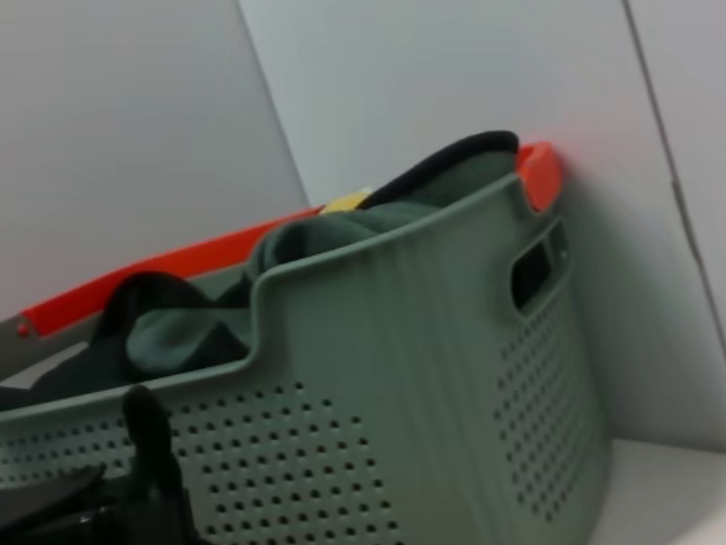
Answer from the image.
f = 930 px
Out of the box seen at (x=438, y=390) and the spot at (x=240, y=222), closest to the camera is the box seen at (x=438, y=390).
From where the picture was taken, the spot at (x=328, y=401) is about 406 millimetres away.
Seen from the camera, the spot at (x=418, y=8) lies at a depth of 641 millimetres.
